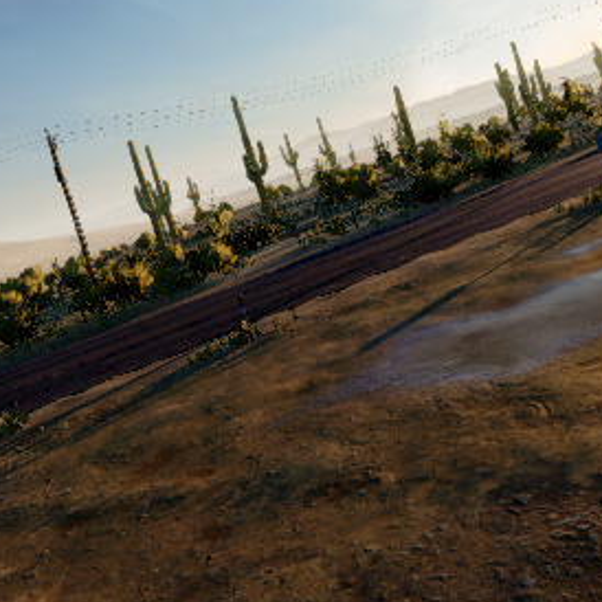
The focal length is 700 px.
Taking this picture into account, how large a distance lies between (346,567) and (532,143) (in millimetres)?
34131

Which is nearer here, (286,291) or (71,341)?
(286,291)

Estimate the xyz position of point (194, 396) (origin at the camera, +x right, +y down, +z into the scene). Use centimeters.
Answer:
(-214, 182, 1475)

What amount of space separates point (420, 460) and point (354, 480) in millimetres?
854

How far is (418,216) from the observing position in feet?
98.5

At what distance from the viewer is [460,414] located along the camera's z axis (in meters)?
9.91

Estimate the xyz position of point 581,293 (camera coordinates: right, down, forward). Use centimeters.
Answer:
(528, -22, 1323)

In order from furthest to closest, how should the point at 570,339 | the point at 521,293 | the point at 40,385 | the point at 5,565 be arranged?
the point at 40,385 → the point at 521,293 → the point at 570,339 → the point at 5,565

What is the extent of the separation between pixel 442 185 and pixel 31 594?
86.9ft

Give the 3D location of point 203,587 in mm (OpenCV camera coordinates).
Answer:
(-1024, 2956, 8018)

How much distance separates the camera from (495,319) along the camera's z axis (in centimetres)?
1335

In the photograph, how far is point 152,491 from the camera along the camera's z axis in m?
10.9

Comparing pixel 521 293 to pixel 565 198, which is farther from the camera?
pixel 565 198

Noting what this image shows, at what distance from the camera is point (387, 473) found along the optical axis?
9.05 meters

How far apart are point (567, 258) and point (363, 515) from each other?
979 centimetres

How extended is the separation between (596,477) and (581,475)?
16 centimetres

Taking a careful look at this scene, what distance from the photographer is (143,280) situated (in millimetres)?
31941

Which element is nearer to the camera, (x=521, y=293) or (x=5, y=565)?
(x=5, y=565)

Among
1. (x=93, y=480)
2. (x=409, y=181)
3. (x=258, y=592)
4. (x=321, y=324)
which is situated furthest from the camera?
(x=409, y=181)

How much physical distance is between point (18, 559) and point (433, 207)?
81.5 feet

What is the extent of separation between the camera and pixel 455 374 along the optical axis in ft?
37.3

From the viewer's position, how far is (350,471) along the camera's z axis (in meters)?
9.41

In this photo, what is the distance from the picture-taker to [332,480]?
30.7ft
